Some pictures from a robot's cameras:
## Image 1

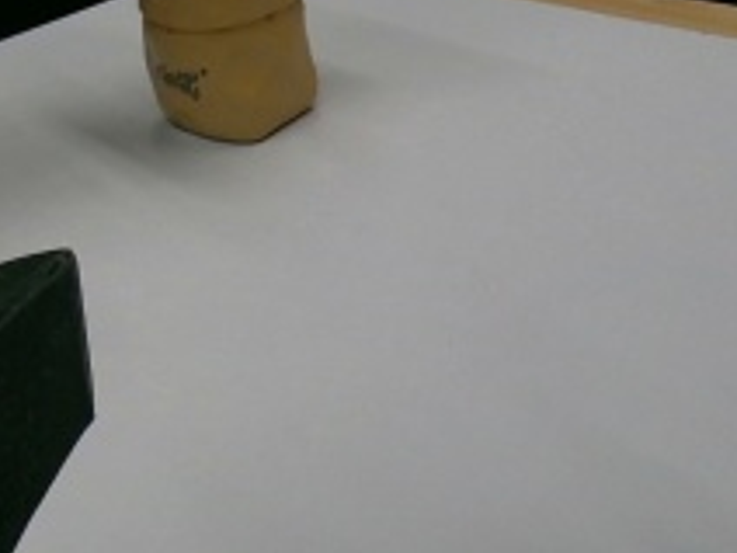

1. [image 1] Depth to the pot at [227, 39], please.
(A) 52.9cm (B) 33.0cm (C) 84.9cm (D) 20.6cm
(B)
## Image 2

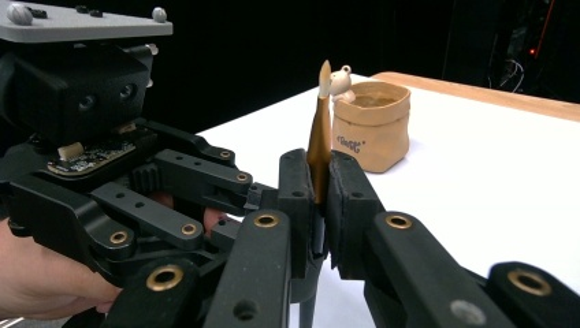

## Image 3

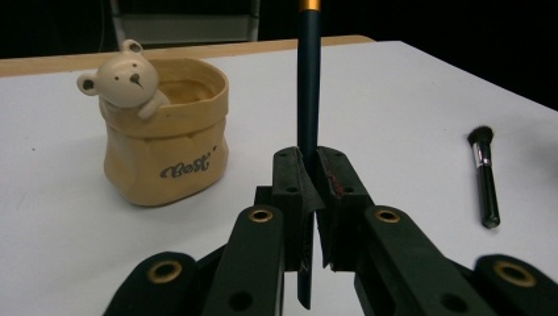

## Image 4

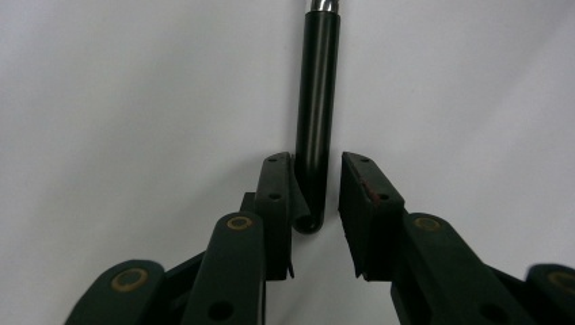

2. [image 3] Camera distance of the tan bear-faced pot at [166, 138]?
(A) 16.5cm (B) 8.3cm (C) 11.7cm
(A)
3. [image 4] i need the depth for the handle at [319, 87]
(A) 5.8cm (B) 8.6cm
(B)
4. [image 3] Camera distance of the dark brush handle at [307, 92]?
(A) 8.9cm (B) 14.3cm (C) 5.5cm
(A)
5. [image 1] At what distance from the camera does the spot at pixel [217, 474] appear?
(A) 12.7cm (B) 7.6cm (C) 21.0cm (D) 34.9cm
(C)
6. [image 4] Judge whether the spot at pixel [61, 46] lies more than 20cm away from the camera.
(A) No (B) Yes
(A)
